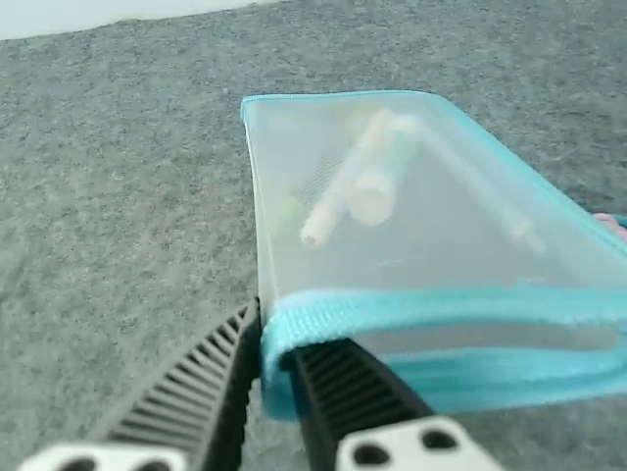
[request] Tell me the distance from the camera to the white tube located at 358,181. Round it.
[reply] I'd estimate 0.22 meters.
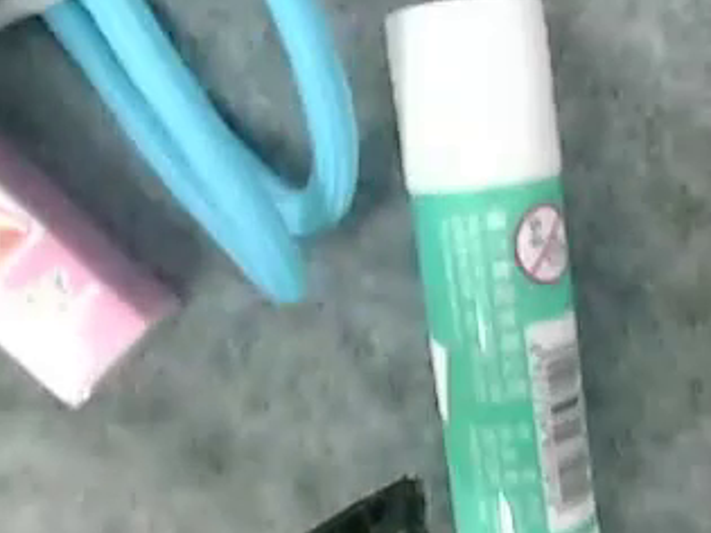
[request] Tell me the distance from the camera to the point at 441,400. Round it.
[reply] I'd estimate 0.14 meters.
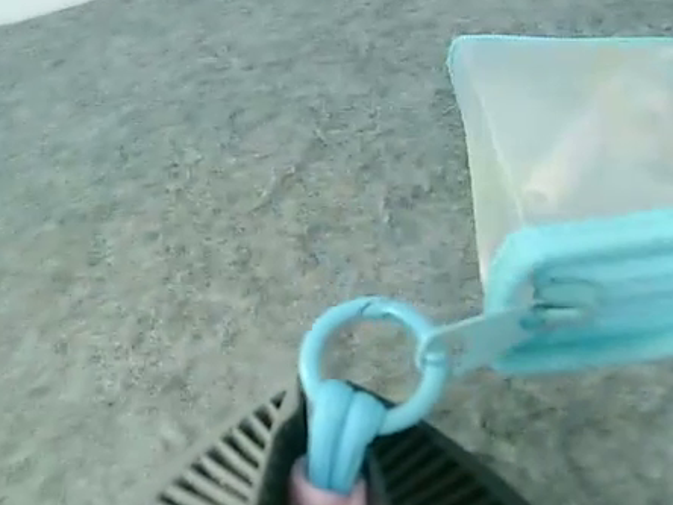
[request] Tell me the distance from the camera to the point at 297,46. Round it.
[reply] I'd estimate 0.34 meters.
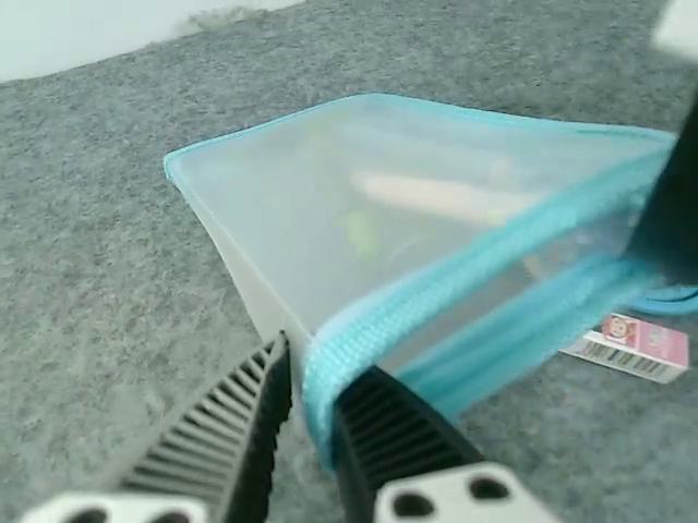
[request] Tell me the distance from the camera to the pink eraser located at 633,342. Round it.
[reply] I'd estimate 0.18 meters.
